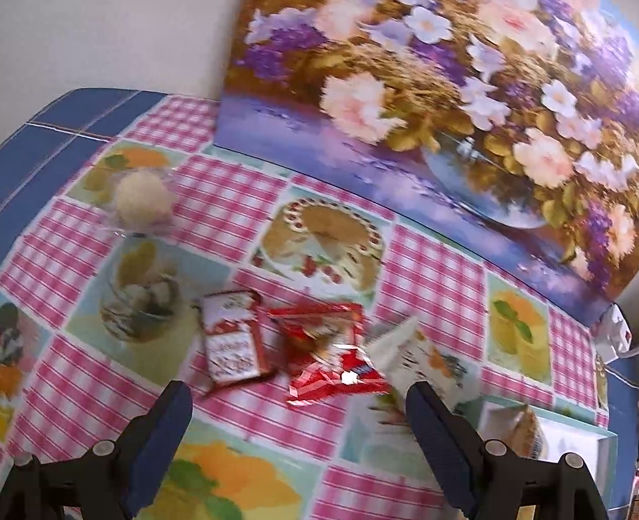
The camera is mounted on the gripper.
- Quick one: depth of the spot at pixel (305, 102)?
- 30.1 centimeters
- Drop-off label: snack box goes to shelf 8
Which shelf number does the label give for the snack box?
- Shelf 8.
- between the red crinkled wrapper at (330, 359) and the point at (414, 353) which is further from camera
- The point at (414, 353)
- What's the camera's distance to the red-and-white packet at (234, 341)?
- 20.1 centimeters
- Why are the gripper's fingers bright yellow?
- They aren't yellow; they're dark, nearly black.
- i need the depth for the spot at pixel (35, 253)
- 22.0 centimeters
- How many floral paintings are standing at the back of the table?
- There is one floral painting.
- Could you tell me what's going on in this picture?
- Several small wrapped snacks lie on a pink-and-white checked tablecloth printed with pictures of food. A large floral painting stands at the back, and a box with light blue-green sides sits at the lower right. Two dark gripper fingers reach in from the bottom edge.
